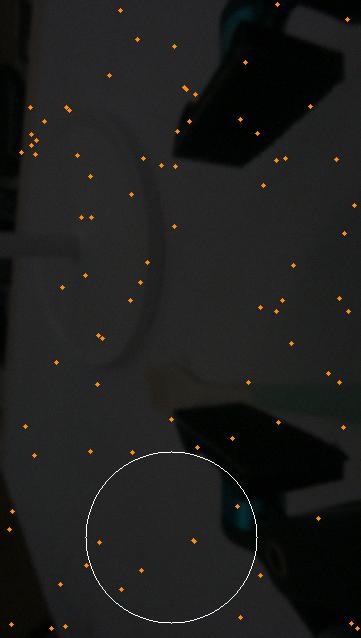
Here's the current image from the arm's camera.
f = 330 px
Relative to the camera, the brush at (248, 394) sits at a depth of 17 centimetres.
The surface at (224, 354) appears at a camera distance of 18 centimetres.
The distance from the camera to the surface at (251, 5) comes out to 7 centimetres.
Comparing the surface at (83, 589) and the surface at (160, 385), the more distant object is the surface at (83, 589).
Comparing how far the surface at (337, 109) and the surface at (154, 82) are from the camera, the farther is the surface at (154, 82).
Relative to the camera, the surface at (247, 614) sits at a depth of 20 centimetres.
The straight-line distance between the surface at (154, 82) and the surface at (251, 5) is 15 centimetres.
